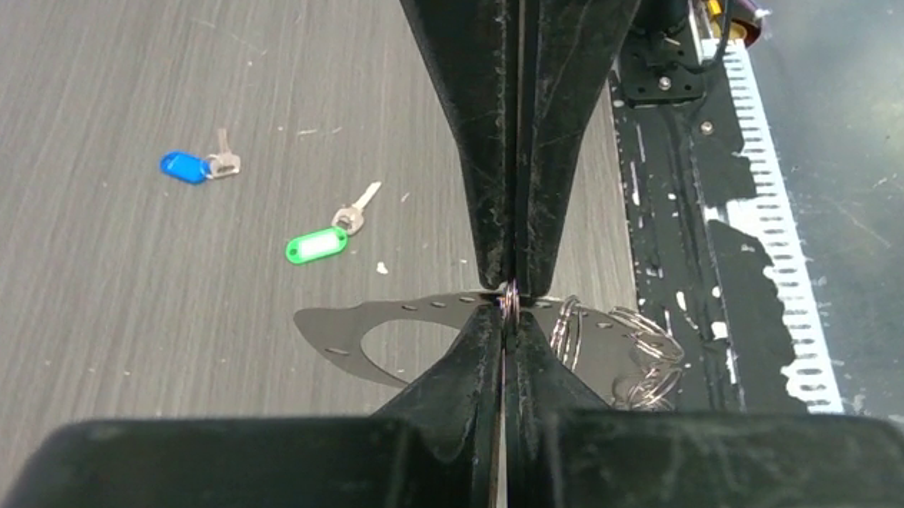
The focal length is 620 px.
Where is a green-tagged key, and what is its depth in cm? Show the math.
Location: (319, 243)
Edge pixels: (286, 255), (346, 236)
Size in the image = √((346 − 286)² + (255 − 236)²) = 63 px
Real size ≈ 4.9 cm
Depth = focal length × real size / size in the image = 620 × 4.9 / 63 = 48.2 cm
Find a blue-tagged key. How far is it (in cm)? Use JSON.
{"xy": [183, 165], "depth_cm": 51.9}
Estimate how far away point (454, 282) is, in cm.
46.7
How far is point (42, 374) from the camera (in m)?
0.448
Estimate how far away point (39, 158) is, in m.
0.538
